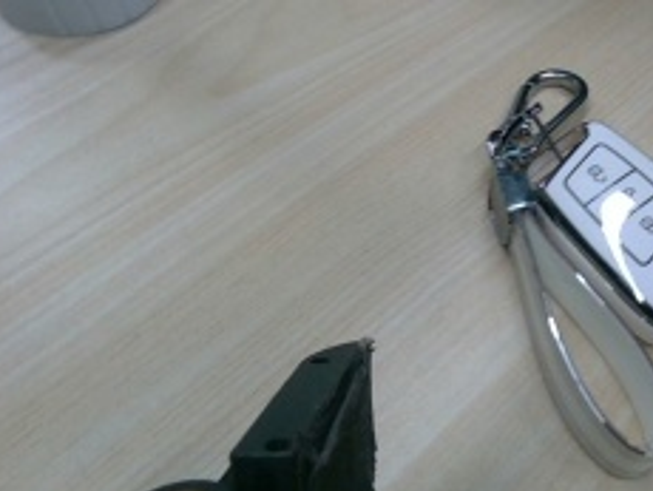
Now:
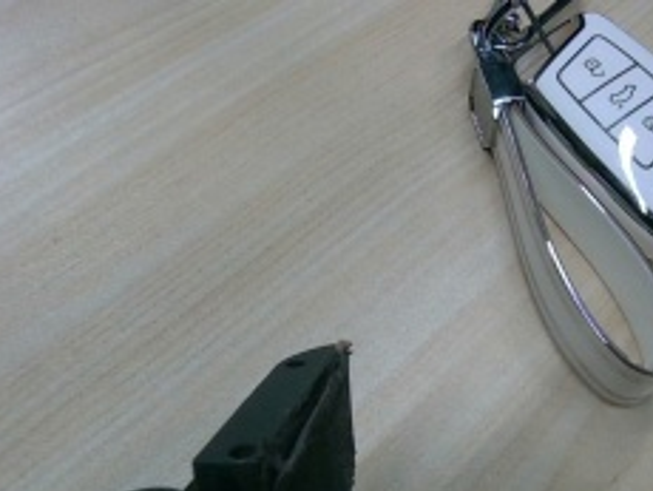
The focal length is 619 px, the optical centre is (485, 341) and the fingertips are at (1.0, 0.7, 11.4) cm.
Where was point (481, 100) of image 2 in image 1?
[498, 204]
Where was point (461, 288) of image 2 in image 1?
[482, 373]
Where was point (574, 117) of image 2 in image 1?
[580, 219]
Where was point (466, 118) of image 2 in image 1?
[485, 217]
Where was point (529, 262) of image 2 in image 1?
[541, 350]
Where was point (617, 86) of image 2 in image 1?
[617, 190]
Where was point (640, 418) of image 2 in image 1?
[641, 489]
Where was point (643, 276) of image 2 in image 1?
[640, 363]
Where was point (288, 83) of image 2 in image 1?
[330, 190]
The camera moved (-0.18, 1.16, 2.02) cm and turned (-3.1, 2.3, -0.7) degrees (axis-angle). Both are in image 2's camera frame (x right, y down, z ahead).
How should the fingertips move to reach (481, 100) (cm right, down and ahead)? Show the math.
Match in image 1: (498, 204)
Lens distortion: small
Without the rotation = (498, 204) rotated by (3.1, -2.3, 0.7) degrees = (475, 168)
Parallax in y = 168 − 100 = 68 px
Pixels from centre = 168 − 341 = -173 px
Depth = (focal length × move down − pixels from centre × move ahead) / parallax = (619 × 1.16 − (-173) × 2.02) / 68 = (718.04 − (-349.46)) / 68 = 1067.5 / 68 = 15.7 cm
Right of the camera = (x − centre x) × depth / focal length = (481 − 485) × 15.7 / 619 = -0.1 cm
Down from the camera = (y − centre y) × depth / focal length = (100 − 341) × 15.7 / 619 = -6.1 cm
Offset = (right, down, depth) − fingertips = (-0.1, -6.1, 15.7) − (1.0, 0.7, 11.4) = (-1.1, -6.8, 4.3) cm
Between the fingers? no
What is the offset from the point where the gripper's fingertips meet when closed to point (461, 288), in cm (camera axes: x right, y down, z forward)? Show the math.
Match in image 1: (482, 373)
Lens distortion: small
Without the rotation = (482, 373) rotated by (3.1, -2.3, 0.7) degrees = (457, 339)
Parallax in y = 339 − 288 = 51 px
Pixels from centre = 339 − 341 = -2 px
Depth = (focal length × move down − pixels from centre × move ahead) / parallax = (619 × 1.16 − (-2) × 2.02) / 51 = (718.04 − (-4.04)) / 51 = 722.08 / 51 = 14.2 cm
Right of the camera = (x − centre x) × depth / focal length = (461 − 485) × 14.2 / 619 = -0.6 cm
Down from the camera = (y − centre y) × depth / focal length = (288 − 341) × 14.2 / 619 = -1.2 cm
Offset = (right, down, depth) − fingertips = (-0.6, -1.2, 14.2) − (1.0, 0.7, 11.4) = (-1.6, -1.9, 2.8) cm
Between the fingers? no
